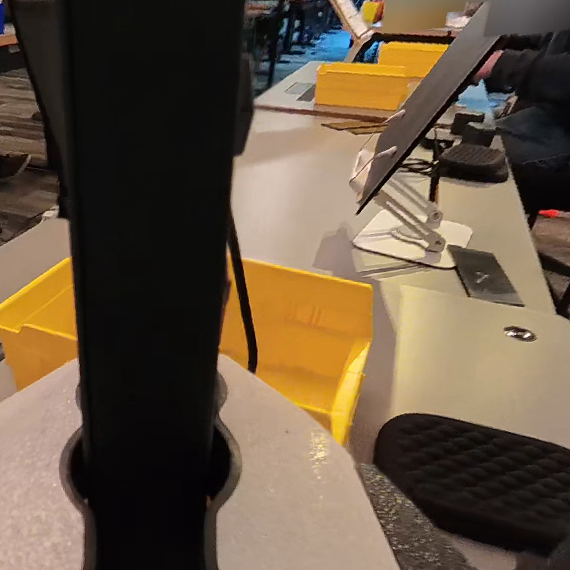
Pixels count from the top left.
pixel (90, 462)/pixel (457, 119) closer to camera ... Pixel (90, 462).
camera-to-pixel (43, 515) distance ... 0.070 meters.
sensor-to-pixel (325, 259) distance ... 0.951 meters.
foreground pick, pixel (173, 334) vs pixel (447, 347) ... Pixel (173, 334).
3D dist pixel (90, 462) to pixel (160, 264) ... 0.036 meters.
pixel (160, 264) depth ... 0.073 meters.
